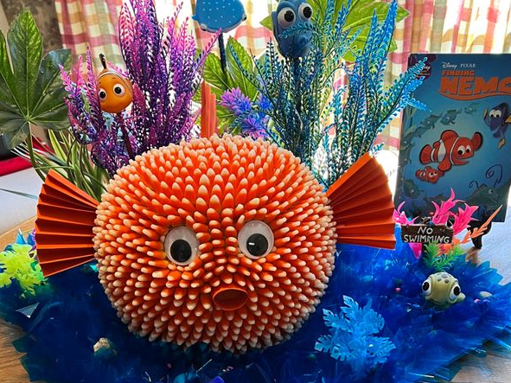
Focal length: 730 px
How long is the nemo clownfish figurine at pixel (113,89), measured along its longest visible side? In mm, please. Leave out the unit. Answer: 77
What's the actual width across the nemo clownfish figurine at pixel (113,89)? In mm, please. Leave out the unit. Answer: 44
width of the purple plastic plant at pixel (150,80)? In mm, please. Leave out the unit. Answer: 163
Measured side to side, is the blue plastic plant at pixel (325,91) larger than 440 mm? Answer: no
